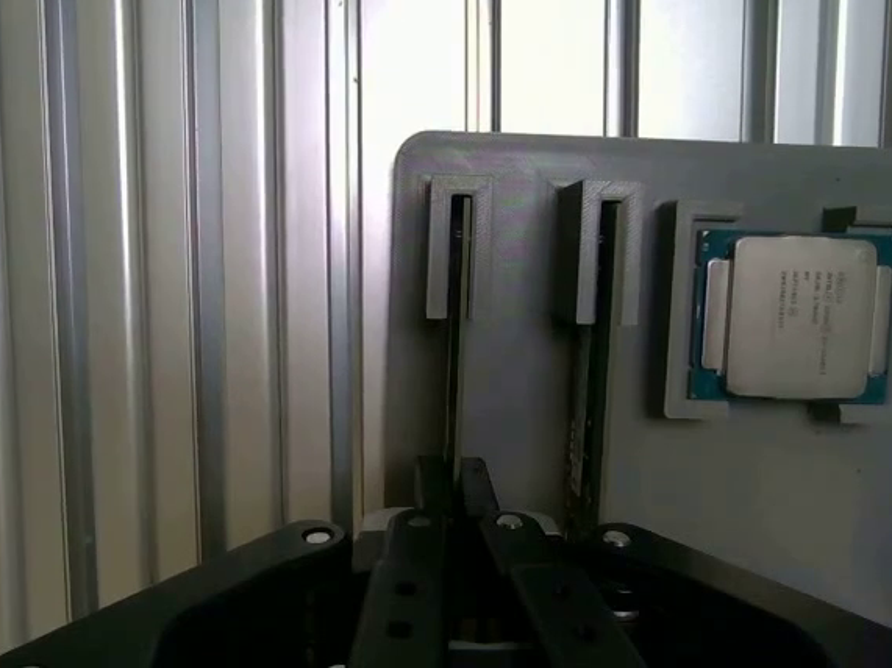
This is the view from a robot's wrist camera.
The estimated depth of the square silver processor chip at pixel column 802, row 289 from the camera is 6.0 inches.
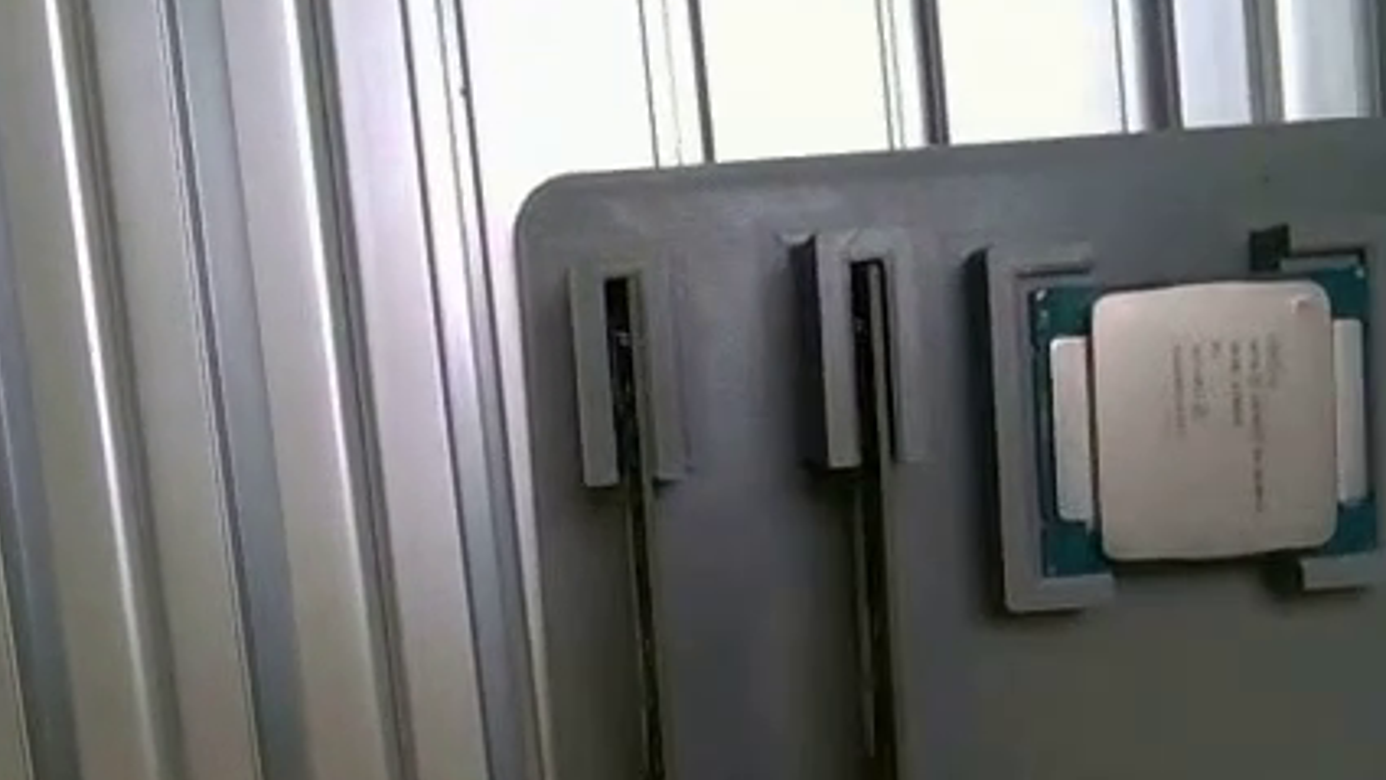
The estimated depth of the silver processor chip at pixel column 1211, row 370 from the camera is 7.7 inches.
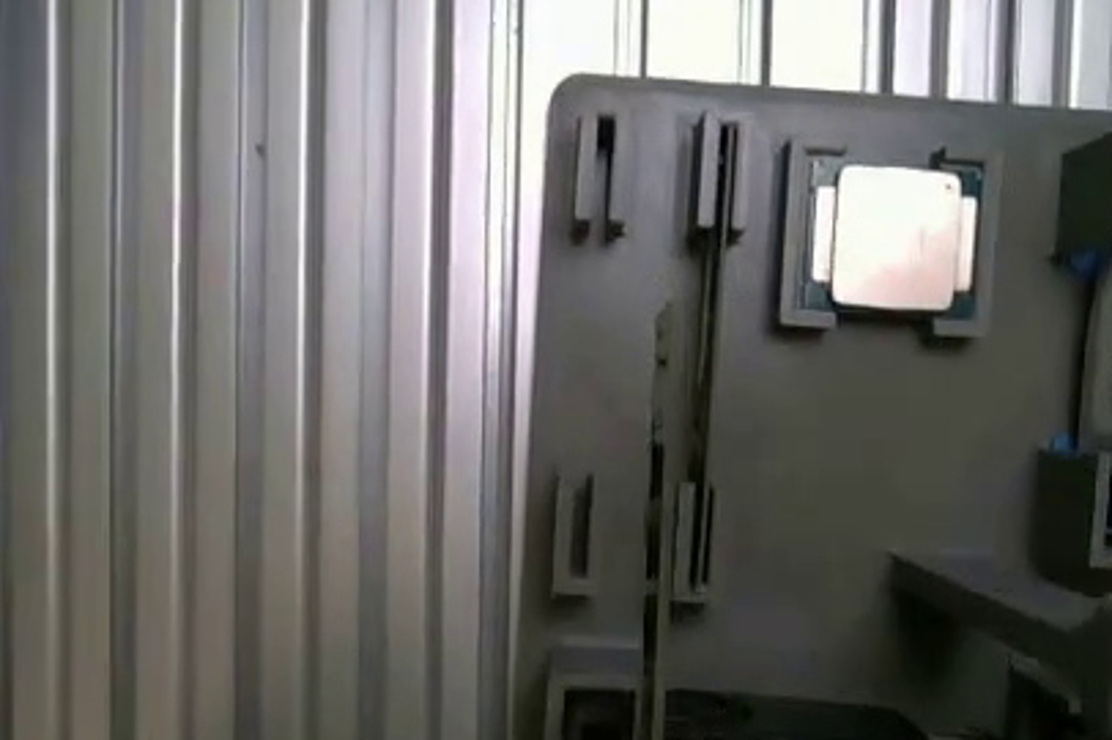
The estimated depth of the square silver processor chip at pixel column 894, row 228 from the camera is 12.6 inches.
